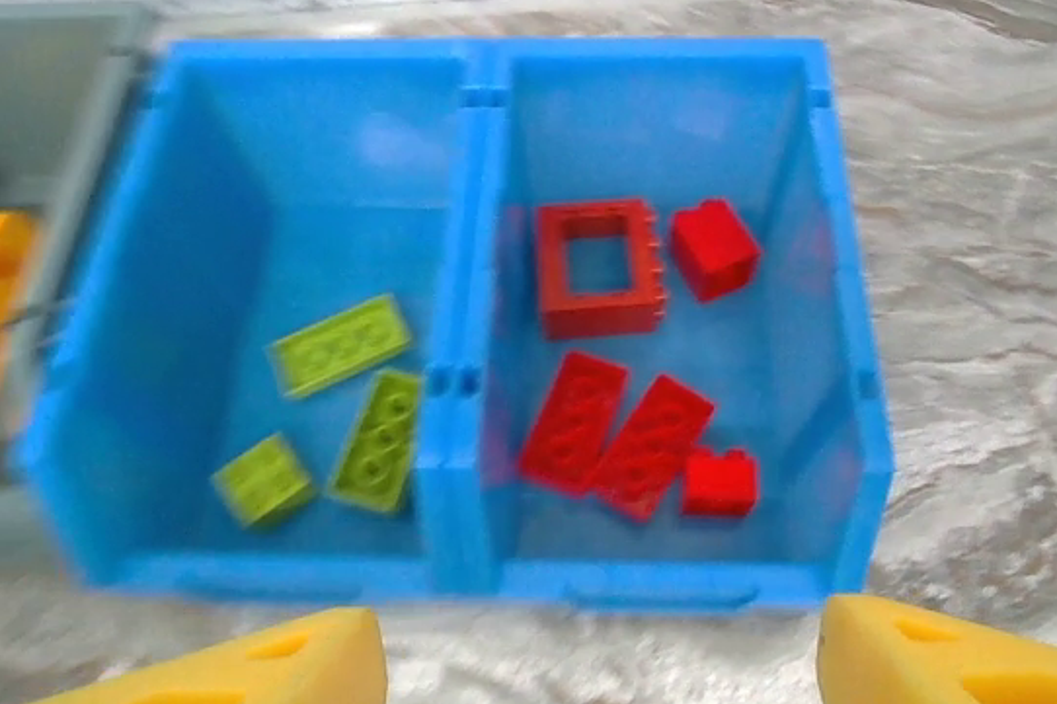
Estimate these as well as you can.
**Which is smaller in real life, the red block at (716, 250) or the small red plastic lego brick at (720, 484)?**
The small red plastic lego brick.

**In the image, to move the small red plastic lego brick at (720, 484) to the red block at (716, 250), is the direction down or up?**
Up.

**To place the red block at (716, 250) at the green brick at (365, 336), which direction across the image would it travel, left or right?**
Left.

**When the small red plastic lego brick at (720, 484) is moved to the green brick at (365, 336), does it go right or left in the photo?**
Left.

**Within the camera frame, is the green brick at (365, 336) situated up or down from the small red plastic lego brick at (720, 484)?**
Up.

